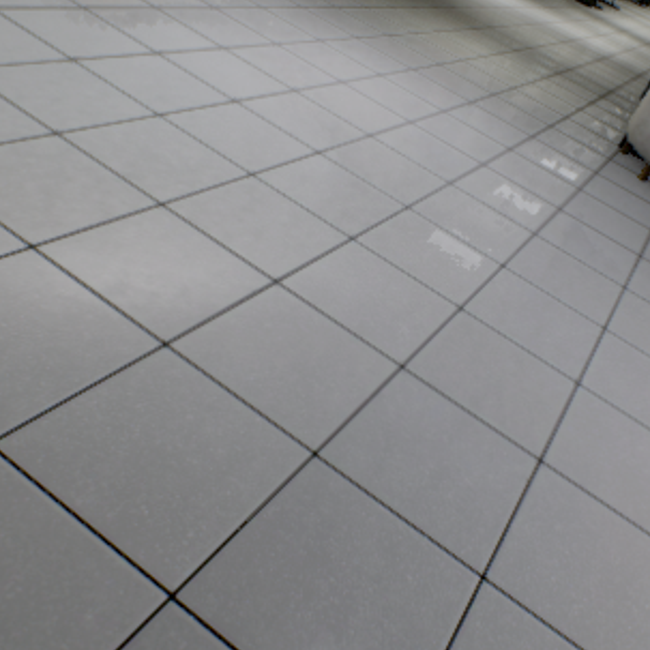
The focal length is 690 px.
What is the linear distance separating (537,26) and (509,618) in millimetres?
8610

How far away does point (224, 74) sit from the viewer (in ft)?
11.6

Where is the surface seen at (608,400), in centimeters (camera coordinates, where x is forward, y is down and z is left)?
(235, 27, -101)

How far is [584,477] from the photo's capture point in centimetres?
200

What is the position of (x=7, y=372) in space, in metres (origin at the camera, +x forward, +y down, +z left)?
(1.67, 0.10, 0.71)

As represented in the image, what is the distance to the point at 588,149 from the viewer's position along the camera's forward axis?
15.8 feet

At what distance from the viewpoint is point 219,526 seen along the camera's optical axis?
4.99 ft

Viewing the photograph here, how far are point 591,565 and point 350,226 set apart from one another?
1.53m

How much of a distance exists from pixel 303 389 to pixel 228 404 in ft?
0.74

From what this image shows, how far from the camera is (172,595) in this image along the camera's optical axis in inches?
54.3

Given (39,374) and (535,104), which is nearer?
(39,374)

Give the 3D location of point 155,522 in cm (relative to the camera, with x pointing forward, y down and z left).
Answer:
(149, 40, 34)

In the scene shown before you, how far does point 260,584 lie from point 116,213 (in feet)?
4.38

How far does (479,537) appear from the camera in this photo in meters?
1.71

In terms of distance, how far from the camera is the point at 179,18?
3.96 metres

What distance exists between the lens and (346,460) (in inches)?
69.8

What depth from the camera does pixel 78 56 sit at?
122 inches

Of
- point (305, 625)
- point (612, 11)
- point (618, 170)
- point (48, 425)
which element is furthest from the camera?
point (612, 11)

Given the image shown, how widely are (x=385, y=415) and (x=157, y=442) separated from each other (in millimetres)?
627

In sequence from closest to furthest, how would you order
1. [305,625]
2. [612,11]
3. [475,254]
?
1. [305,625]
2. [475,254]
3. [612,11]

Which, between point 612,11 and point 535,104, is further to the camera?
point 612,11

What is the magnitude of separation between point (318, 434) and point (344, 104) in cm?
250
